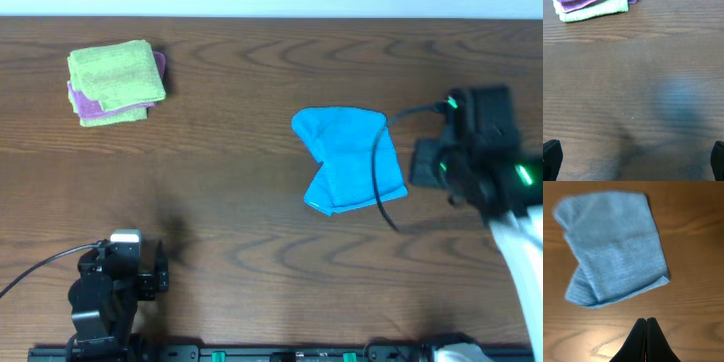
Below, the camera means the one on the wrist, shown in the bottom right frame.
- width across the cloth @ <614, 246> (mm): 168
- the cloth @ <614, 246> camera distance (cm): 31.7
